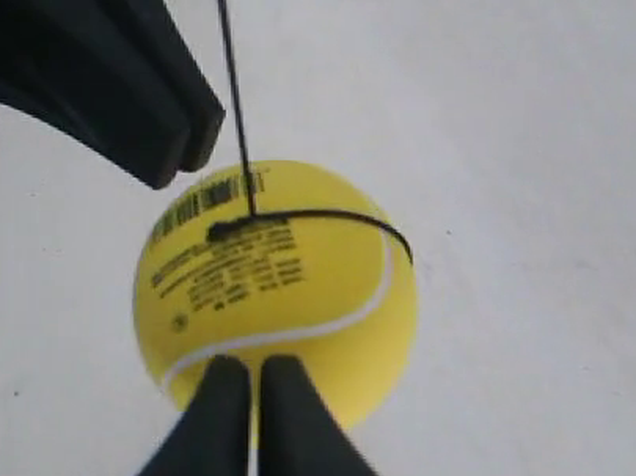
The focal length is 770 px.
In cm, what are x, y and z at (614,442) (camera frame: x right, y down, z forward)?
(10.9, 7.5, 30.1)

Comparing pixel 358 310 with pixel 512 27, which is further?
pixel 512 27

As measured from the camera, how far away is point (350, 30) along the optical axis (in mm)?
441

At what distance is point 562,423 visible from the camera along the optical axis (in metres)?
0.30

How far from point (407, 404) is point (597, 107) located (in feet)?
0.64

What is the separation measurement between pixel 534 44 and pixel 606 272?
150 millimetres

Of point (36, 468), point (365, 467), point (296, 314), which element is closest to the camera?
point (365, 467)

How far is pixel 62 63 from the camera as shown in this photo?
154mm

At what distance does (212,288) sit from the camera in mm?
117

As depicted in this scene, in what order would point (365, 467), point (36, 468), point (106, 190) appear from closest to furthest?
point (365, 467) → point (36, 468) → point (106, 190)

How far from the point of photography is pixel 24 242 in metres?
0.35

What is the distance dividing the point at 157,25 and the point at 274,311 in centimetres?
7.0

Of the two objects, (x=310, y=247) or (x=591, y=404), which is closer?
(x=310, y=247)

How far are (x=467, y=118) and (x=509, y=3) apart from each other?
0.326 ft

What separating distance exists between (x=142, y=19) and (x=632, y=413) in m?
0.24

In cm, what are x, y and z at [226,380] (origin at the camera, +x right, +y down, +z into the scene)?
(-1.2, 1.9, 10.5)

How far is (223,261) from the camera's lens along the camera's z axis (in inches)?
4.68

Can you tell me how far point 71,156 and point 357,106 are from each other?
14.9cm

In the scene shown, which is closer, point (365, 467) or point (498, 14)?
point (365, 467)

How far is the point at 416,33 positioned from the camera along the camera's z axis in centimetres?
43.9

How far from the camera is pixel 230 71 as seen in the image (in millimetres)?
415

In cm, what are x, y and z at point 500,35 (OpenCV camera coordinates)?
(10.1, -11.3, 43.8)

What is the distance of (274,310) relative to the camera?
11.4cm
